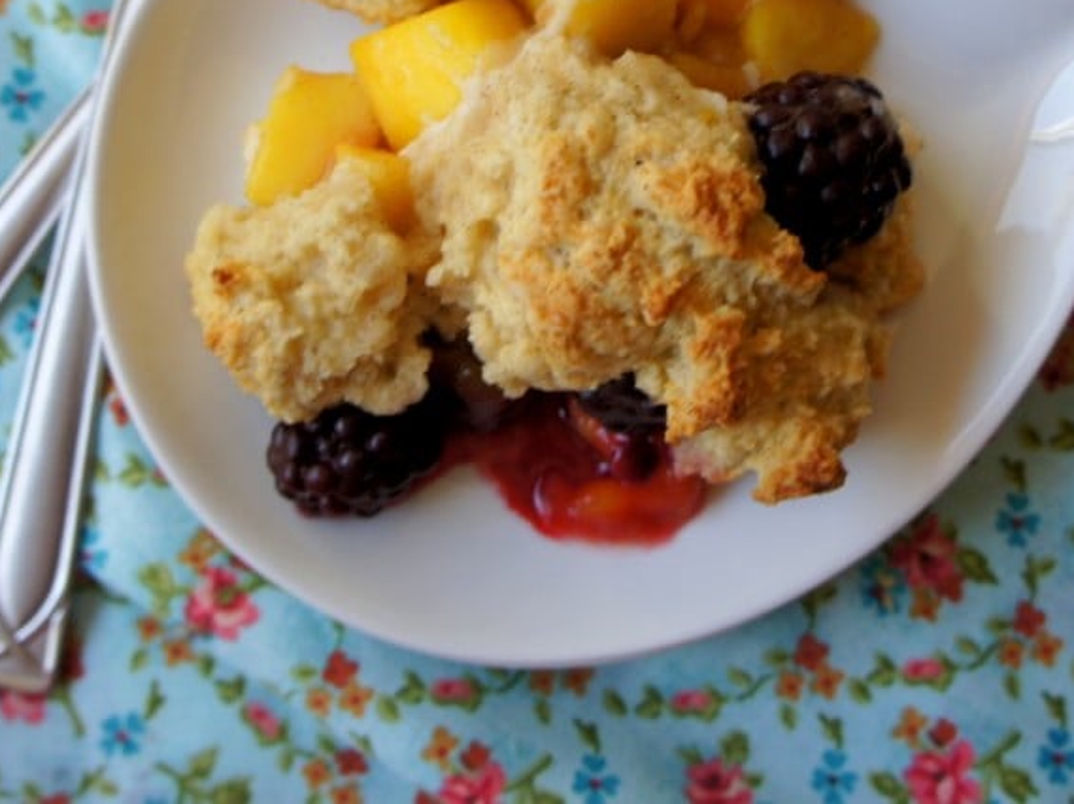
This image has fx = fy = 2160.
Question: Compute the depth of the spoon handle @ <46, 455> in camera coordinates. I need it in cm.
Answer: Maybe 34.7 cm.

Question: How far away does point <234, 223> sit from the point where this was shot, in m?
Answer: Approximately 0.311 m.

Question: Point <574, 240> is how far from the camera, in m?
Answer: I'd say 0.292 m.

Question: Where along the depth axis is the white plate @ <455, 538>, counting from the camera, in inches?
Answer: 12.9 in from the camera.

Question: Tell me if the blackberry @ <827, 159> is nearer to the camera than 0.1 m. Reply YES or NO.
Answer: NO

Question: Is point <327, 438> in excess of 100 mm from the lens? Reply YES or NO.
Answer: YES

